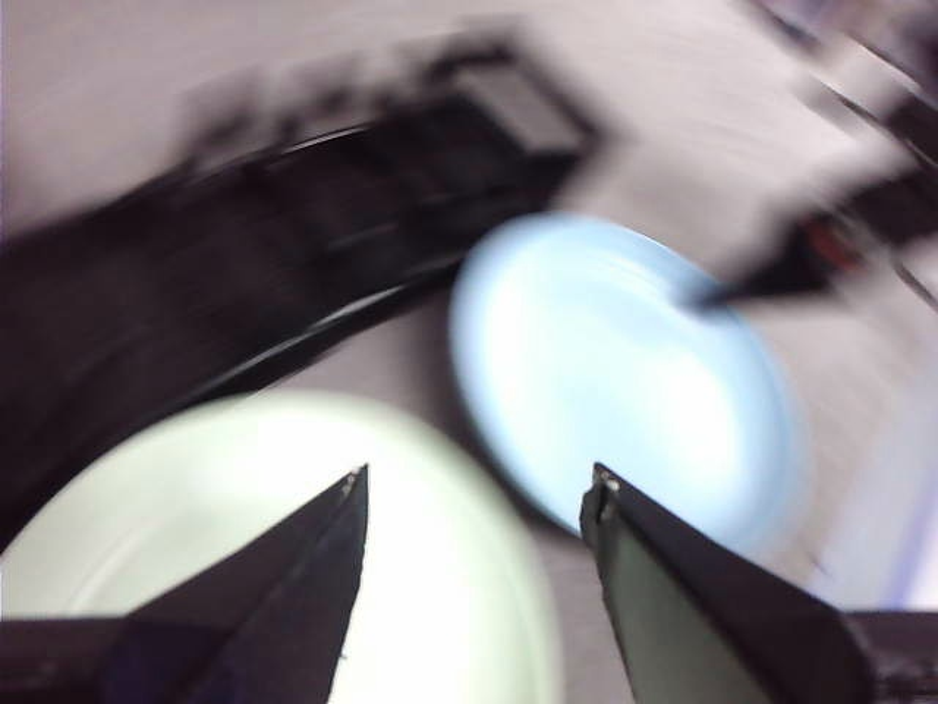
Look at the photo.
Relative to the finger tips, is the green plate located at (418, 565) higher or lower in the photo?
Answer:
lower
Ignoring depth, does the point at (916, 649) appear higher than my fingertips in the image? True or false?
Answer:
false
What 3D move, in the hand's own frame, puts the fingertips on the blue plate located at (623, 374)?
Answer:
right 8.5 cm, down 7.9 cm and forward 25.1 cm
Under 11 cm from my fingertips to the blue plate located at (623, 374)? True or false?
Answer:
false
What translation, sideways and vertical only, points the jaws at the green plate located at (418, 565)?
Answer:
left 2.7 cm and down 11.5 cm
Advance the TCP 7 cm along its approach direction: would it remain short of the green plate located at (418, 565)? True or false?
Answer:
true
